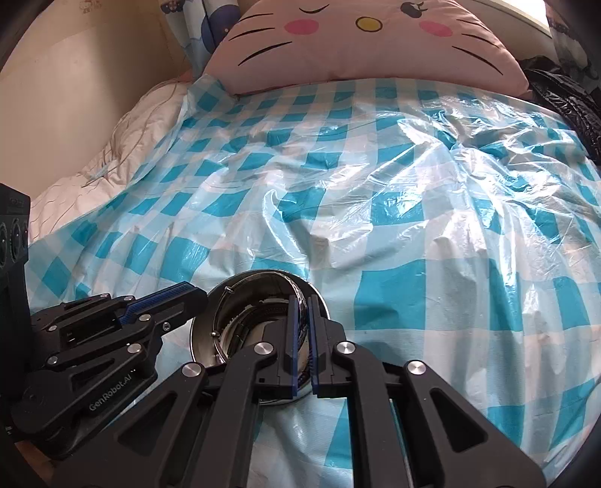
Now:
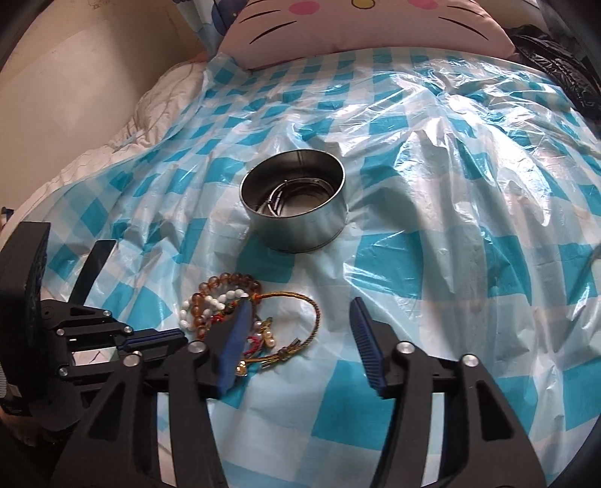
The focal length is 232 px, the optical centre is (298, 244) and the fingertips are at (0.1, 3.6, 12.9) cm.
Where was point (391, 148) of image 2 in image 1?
[400, 265]
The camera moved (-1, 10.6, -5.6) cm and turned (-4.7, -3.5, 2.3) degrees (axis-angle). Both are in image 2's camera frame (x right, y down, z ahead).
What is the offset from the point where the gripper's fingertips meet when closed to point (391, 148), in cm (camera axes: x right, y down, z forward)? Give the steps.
Same point in image 1: (400, 265)
Lens distortion: too large to triangulate
Depth: about 22.7 cm
Right of the camera: about 10.3 cm
Down from the camera: about -10.6 cm
From the fingertips = (right, down, depth) - fingertips = (10.3, -10.6, 22.7) - (0.1, 3.6, 12.9) = (10.2, -14.2, 9.8) cm
Is that point where the fingertips would close? no
